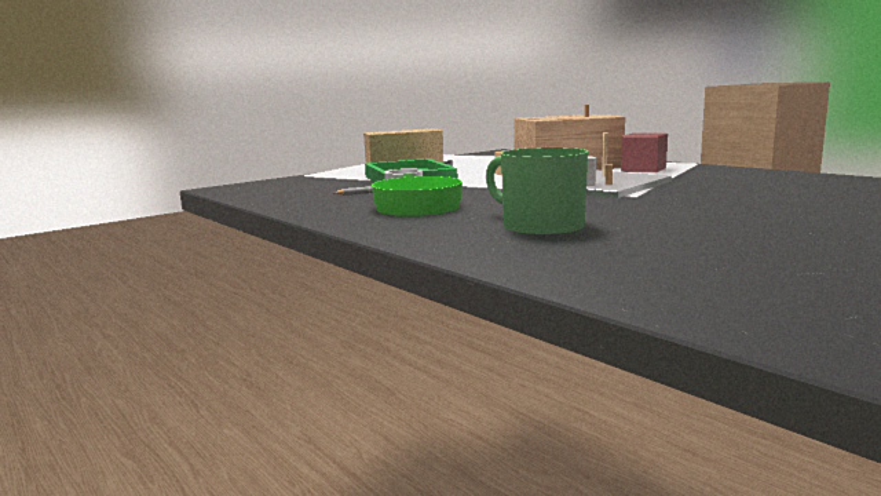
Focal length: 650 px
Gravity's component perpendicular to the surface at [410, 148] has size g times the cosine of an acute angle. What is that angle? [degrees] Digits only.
90
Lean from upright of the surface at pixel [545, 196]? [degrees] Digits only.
2
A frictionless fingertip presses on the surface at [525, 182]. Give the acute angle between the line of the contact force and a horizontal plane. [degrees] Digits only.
2
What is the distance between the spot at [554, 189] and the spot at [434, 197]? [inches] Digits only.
6.1
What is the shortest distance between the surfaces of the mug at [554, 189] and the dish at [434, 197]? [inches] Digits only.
1.6
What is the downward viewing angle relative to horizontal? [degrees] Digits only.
14
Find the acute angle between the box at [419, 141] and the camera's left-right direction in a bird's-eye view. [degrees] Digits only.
18
